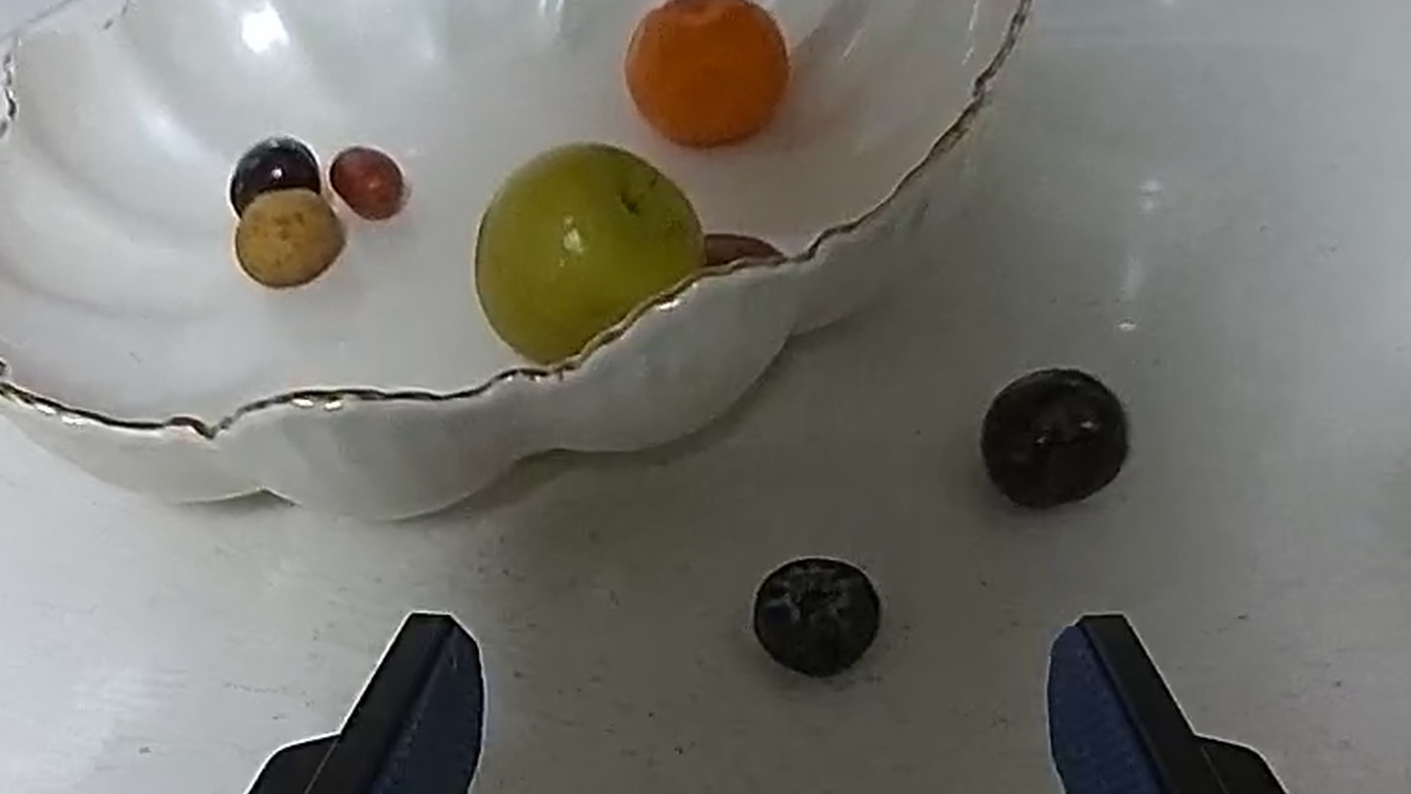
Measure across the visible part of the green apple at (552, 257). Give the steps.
Physical size ≈ 4.7 cm
Edge pixels: (482, 306), (668, 177)
Apparent size = √((668 − 482)² + (306 − 177)²) = 226 px
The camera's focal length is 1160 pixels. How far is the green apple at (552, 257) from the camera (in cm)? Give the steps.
Depth = focal length × physical size / apparent size = 1160 × 4.7 / 226 = 24.1 cm
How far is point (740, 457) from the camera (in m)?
0.243
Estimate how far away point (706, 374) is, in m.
0.199
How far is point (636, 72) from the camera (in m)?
0.304
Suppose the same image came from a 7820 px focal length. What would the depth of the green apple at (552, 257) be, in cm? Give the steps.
Depth = focal length × physical size / apparent size = 7820 × 4.7 / 226 = 162.6 cm
